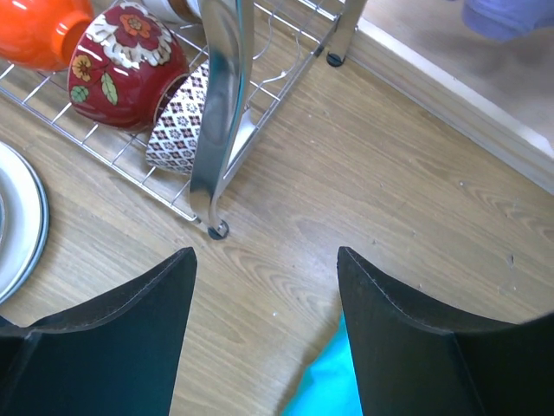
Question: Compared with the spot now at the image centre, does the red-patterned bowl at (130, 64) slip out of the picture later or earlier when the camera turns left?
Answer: Later

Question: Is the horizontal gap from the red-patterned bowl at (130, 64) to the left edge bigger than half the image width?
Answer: No

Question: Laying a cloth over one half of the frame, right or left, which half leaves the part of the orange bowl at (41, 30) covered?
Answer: Left

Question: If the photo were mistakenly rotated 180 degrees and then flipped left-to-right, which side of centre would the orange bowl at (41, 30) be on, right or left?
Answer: Left

